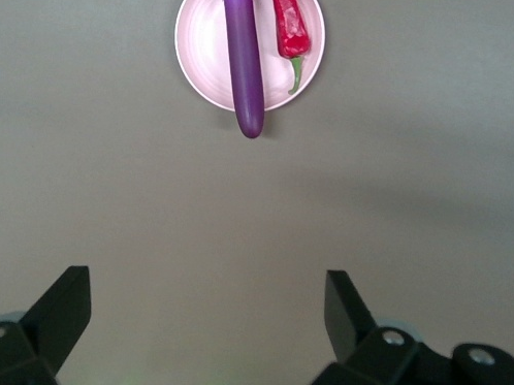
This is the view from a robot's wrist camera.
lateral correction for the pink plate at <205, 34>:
left
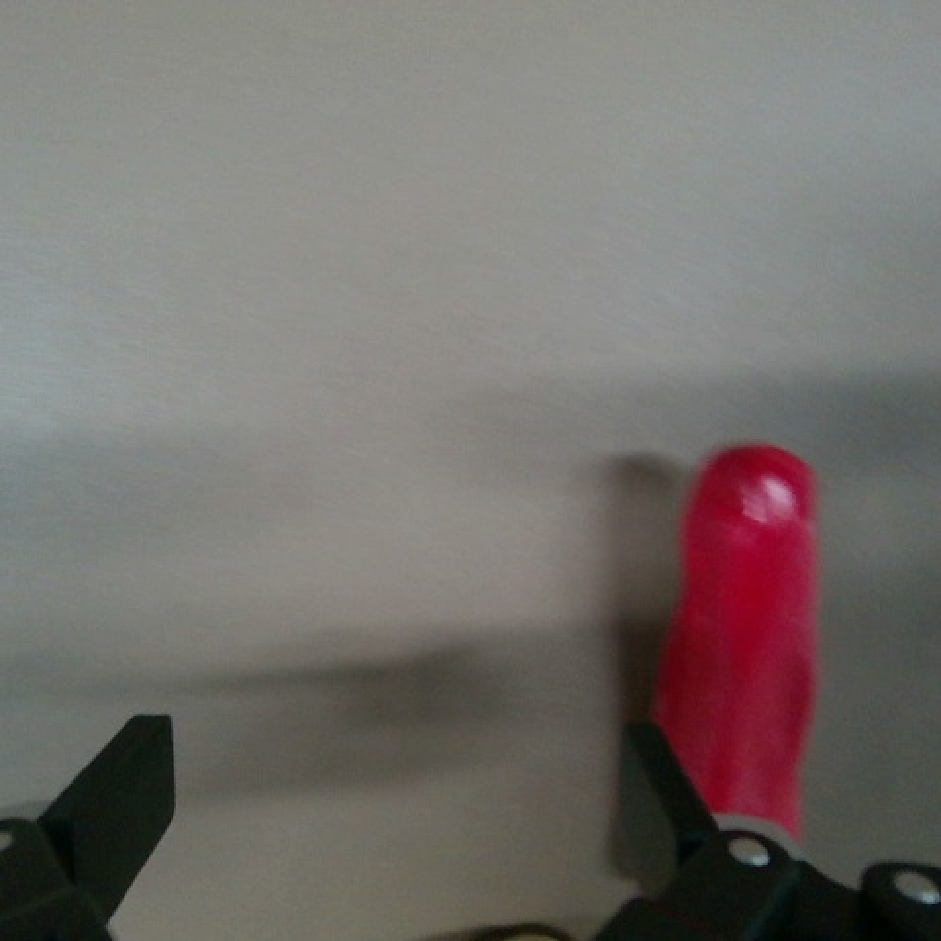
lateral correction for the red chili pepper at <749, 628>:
right
